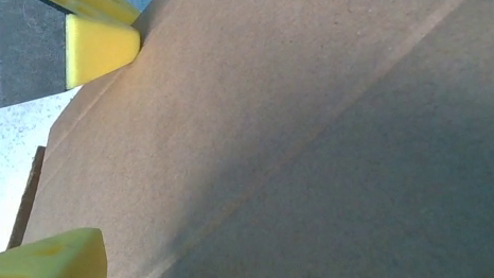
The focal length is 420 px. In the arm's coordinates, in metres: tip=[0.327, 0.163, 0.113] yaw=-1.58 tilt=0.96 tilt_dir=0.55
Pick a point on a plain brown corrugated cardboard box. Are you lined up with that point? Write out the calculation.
Plain brown corrugated cardboard box: pixel (335, 230)
Spot straight below the gripper: (241, 248)
Error right in the picture ≈ 0.025 m
Error up in the picture ≈ 0.004 m
Picture right, in the arm's axes = (cos(yaw), sin(yaw)) = (cos(-1.58), sin(-1.58)) = (-0.009, -1.000)
Picture up, in the arm's axes = (-sin(yaw), cos(yaw)) = (1.000, -0.009)
Move = error right * picture right + error up * picture up = 0.025 * (-0.009, -1.000) + 0.004 * (1.000, -0.009) = (0.004, -0.025) m
Target = tip + move = (0.327, 0.163) + (0.004, -0.025) = (0.331, 0.138) m
Distance to move = sqrt(0.004^2 + (-0.025)^2) = 0.025 m
Lined up (within 0.02 m)? 0.025 >= 0.02, so no
